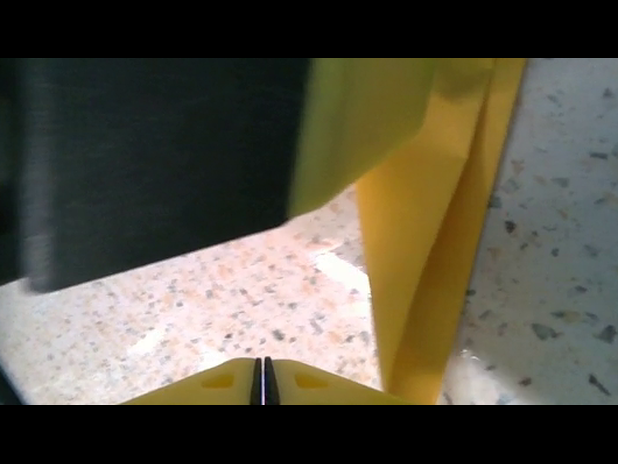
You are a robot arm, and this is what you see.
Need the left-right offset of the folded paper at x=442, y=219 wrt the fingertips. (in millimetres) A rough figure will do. 37 mm right
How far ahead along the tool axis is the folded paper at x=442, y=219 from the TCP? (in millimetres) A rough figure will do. 16 mm
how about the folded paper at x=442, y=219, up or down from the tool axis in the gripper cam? Up
